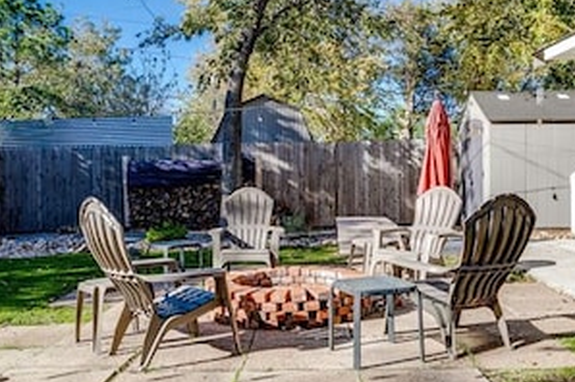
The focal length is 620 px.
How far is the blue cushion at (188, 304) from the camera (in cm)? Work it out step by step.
Endpoints: (155, 310), (212, 290)
Physical span ~ 36.7 cm
Apparent span = sqrt((212 - 155)**2 + (310 - 290)**2) = 60 px
Depth = focal length * physical span / apparent span = 620 * 36.7 / 60 = 379.2 cm
